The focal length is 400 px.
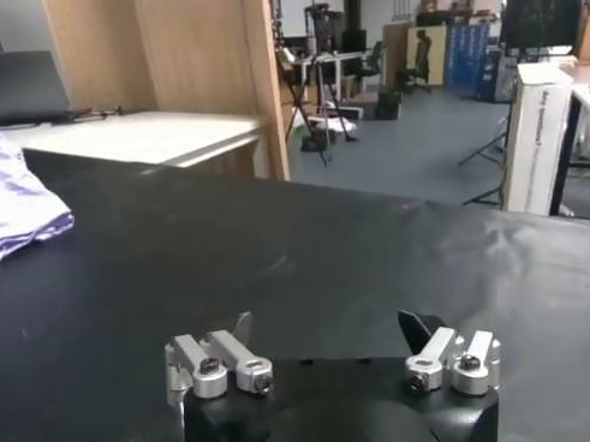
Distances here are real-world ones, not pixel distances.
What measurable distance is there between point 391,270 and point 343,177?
9.269ft

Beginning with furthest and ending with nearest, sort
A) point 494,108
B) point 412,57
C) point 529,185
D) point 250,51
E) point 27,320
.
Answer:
point 412,57, point 494,108, point 250,51, point 529,185, point 27,320

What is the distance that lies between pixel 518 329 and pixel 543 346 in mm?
24

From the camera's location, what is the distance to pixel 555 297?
36.6cm

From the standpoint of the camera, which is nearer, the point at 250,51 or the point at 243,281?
the point at 243,281

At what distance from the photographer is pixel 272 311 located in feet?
1.259

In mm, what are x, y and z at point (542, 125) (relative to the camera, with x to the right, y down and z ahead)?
(678, -261, 1059)

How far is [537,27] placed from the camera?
1.766 meters

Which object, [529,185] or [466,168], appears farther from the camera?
[466,168]

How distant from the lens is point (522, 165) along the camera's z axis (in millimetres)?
1122

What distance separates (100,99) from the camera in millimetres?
2086

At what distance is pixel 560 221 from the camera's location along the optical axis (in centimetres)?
49.8

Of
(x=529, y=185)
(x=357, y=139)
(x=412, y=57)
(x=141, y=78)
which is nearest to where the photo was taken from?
(x=529, y=185)

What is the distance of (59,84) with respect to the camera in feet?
5.167

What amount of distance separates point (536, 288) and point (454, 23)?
7106 mm

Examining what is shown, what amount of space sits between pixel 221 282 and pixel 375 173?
2.937 meters

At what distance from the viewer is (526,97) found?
1052mm

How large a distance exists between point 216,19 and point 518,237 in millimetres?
1493

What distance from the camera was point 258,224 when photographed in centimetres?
56.6

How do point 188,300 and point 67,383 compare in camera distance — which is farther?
point 188,300

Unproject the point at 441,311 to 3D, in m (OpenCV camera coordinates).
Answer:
(0.137, 0.085, 0.363)

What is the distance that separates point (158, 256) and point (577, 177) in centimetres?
319.8

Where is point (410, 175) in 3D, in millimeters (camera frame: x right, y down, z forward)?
(917, -356, 3119)
